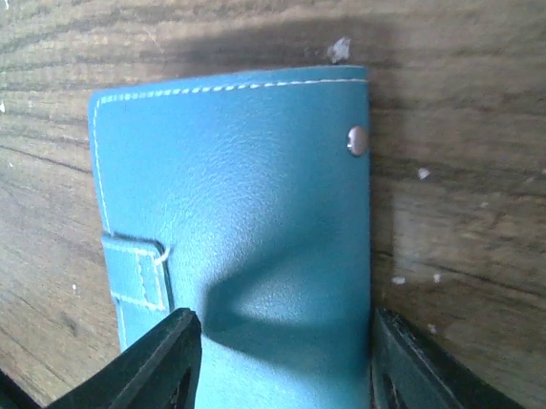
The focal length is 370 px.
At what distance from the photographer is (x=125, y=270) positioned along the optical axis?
0.109 metres

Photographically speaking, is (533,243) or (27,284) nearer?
(533,243)

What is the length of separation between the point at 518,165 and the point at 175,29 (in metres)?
0.102

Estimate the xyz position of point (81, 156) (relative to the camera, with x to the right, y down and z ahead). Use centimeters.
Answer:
(-8.3, -2.1, 16.2)

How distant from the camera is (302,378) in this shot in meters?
0.090

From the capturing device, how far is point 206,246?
0.302 ft

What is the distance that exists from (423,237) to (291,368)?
44mm

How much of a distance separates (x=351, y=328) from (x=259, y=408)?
35mm

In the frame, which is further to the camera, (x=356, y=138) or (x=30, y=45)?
(x=30, y=45)

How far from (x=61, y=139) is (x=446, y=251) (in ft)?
0.541

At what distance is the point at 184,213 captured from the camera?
0.307ft

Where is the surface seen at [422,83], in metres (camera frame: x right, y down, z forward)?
(0.032, -0.026, 0.079)

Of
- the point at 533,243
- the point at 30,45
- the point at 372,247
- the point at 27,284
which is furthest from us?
the point at 27,284

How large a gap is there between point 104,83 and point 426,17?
0.118 m

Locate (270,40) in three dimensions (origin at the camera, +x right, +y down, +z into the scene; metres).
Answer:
(-0.001, -0.044, 0.098)

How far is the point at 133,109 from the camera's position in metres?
0.095

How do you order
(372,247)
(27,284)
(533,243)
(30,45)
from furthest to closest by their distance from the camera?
(27,284)
(30,45)
(372,247)
(533,243)

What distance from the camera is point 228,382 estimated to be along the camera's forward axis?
10.0 cm

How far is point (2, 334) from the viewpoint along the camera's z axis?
272 mm

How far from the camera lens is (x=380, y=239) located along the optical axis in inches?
3.65

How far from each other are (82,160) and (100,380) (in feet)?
0.410

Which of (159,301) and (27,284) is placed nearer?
(159,301)

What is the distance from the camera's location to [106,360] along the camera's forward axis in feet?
0.623
